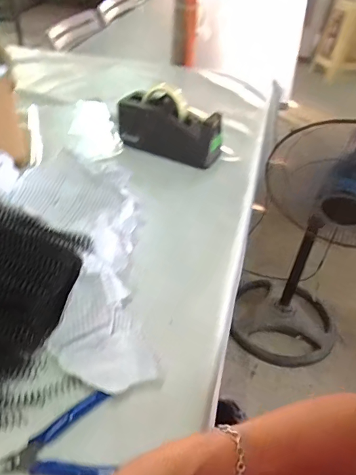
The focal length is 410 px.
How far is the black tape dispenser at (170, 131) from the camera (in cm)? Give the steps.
Edge pixels: (117, 105), (221, 139)
True size ≈ 21.7 cm
Size in the image = sqrt((221 - 117)^2 + (139 - 105)^2) = 109 px
Depth = focal length * true size / size in the image = 410 * 21.7 / 109 = 81.6 cm
